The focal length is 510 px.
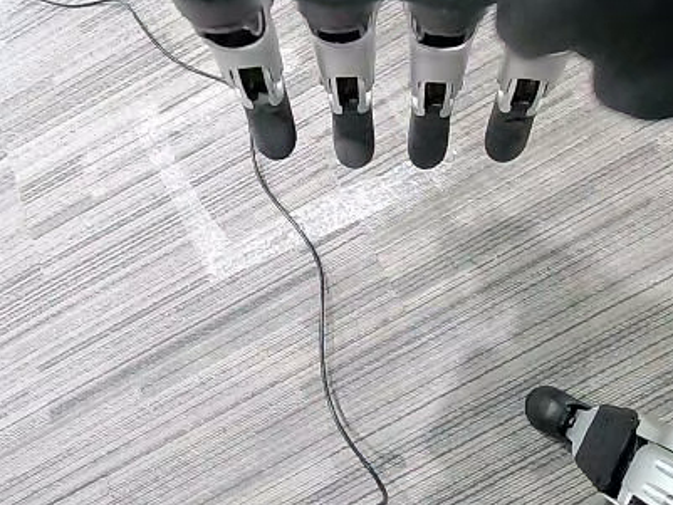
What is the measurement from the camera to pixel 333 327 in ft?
2.225

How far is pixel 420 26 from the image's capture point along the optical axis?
10.6 cm

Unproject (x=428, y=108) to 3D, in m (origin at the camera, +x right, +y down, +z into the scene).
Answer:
(0.030, -0.046, 0.158)

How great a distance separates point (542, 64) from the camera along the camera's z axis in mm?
146

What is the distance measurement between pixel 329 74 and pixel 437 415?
0.538m

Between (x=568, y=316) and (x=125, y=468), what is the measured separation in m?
0.618

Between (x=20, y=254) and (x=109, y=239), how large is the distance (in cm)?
15.6

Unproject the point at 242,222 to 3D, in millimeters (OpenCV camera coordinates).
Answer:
(-135, -44, 754)

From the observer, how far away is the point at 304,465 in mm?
654

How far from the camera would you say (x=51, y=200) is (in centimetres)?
86.3

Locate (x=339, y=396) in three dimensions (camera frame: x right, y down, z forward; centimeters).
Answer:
(0.6, 18.6, 65.7)

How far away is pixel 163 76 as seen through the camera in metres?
0.857

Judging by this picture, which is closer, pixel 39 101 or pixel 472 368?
pixel 472 368

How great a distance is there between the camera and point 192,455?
2.300 feet

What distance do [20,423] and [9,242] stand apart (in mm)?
282

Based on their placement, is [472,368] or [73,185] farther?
[73,185]

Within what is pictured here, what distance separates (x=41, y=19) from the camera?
0.960 metres

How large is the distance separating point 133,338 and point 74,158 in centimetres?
32.2

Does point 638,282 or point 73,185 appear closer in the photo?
point 638,282

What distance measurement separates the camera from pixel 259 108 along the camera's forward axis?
14.1cm

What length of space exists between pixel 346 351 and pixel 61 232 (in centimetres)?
49.7
